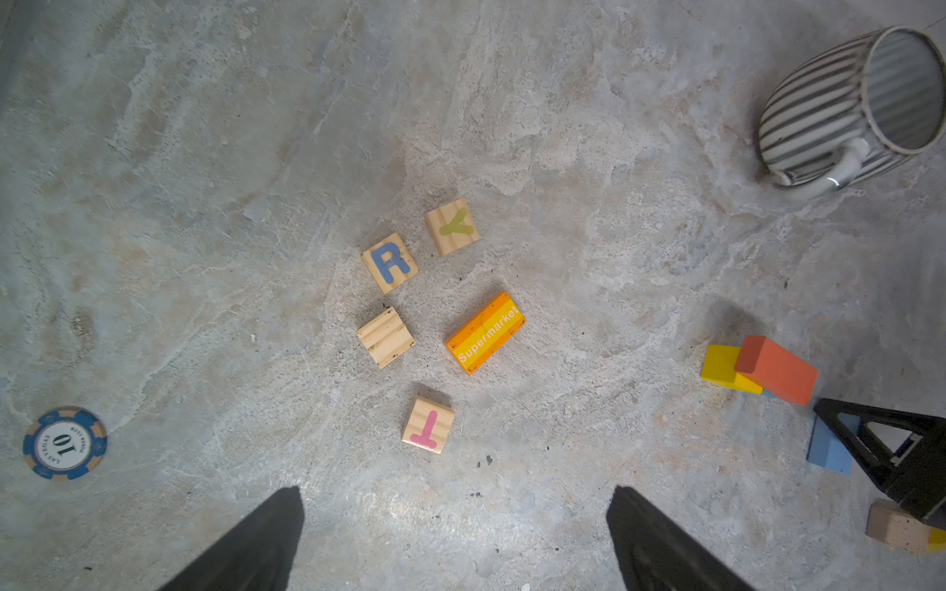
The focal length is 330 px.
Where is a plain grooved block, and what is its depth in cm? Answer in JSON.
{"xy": [766, 364], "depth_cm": 25.3}
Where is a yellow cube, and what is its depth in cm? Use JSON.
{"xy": [721, 374], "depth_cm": 27.8}
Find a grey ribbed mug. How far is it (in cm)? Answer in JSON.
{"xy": [816, 138], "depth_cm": 25.5}
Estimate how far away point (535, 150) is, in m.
0.263
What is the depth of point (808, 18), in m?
0.317
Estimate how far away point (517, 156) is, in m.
0.260
